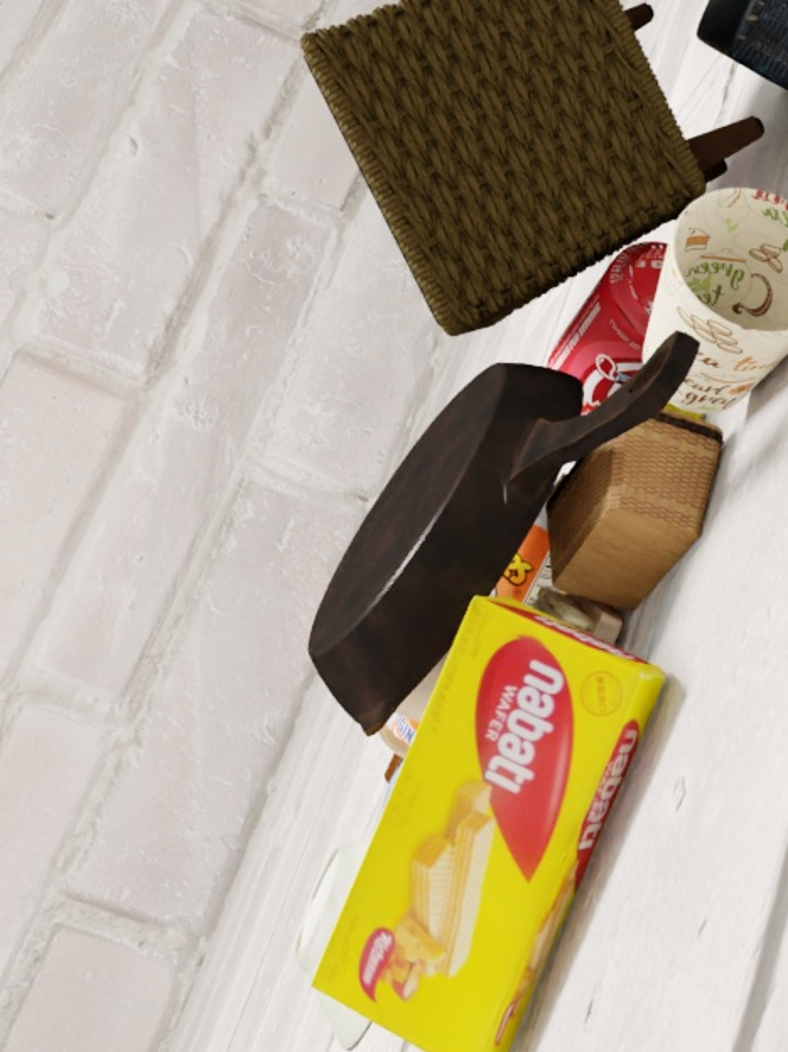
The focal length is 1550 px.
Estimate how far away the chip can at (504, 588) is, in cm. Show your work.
Edge pixels: (548, 534), (389, 751)
True span across the line of sight ≈ 18.3 cm
Apparent span = √((548 − 389)² + (751 − 534)²) = 269 px
Depth = focal length × true span ÷ apparent span = 1550 × 18.3 ÷ 269 = 105.4 cm
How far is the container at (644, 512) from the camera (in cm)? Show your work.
Edge pixels: (667, 411), (609, 606)
True span across the line of sight ≈ 10.7 cm
Apparent span = √((667 − 609)² + (606 − 411)²) = 203 px
Depth = focal length × true span ÷ apparent span = 1550 × 10.7 ÷ 203 = 81.7 cm
